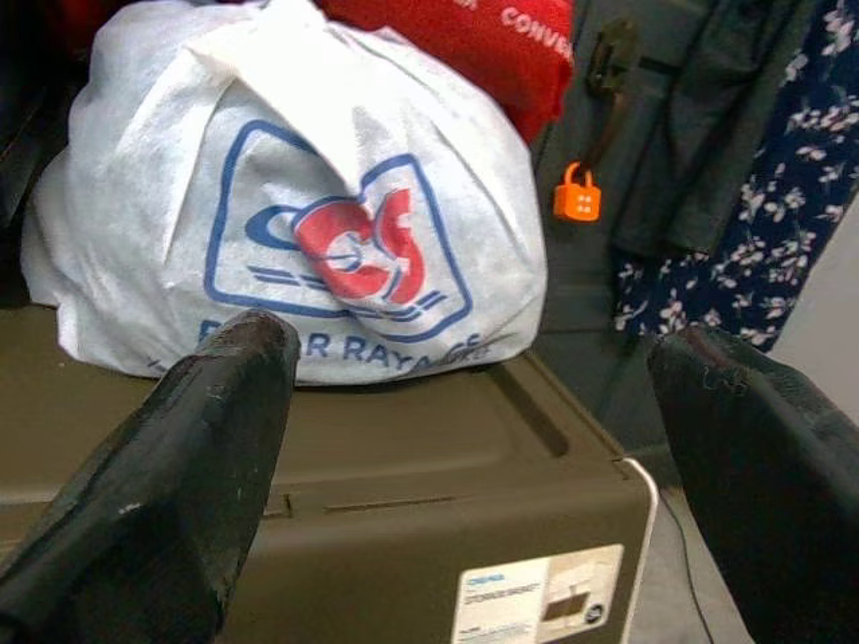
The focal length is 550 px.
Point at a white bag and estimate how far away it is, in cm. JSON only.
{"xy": [289, 201], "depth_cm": 29.1}
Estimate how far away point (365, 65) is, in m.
0.322
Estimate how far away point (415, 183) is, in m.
0.314
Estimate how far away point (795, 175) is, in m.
0.930
